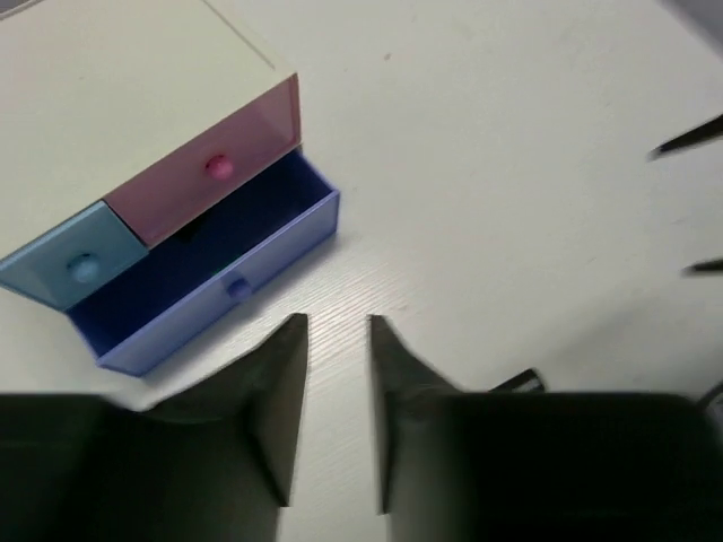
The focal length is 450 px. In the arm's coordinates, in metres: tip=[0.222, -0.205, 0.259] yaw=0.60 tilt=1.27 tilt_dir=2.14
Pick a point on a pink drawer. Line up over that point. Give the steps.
Pink drawer: at (199, 174)
Going straight down, the gripper lands at: (323, 404)
Offset right in the picture: about -0.094 m
Offset up in the picture: about 0.143 m
Picture right, in the arm's axes = (cos(yaw), sin(yaw)) = (cos(0.60), sin(0.60)) = (0.825, 0.565)
Picture up, in the arm's axes = (-sin(yaw), cos(yaw)) = (-0.565, 0.825)
Move = offset right * picture right + offset up * picture up = -0.094 * (0.825, 0.565) + 0.143 * (-0.565, 0.825) = (-0.158, 0.065) m
New position = tip + move = (0.222, -0.205) + (-0.158, 0.065) = (0.064, -0.140) m
Length of the move = sqrt((-0.158)^2 + 0.065^2) = 0.171 m
Lined up before moving (within 0.02 m)? 0.171 >= 0.02, so no
